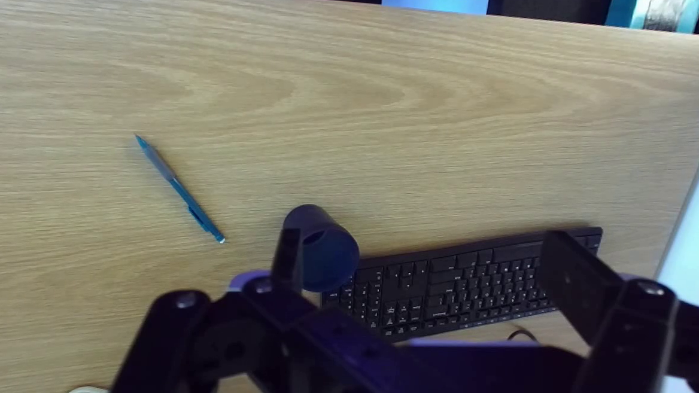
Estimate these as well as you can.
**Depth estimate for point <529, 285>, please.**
25.0 inches

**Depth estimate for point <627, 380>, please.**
3.0 inches

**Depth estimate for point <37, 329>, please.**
18.5 inches

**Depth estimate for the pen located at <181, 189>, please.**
17.5 inches

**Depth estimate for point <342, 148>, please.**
19.2 inches

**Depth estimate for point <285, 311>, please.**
4.1 inches

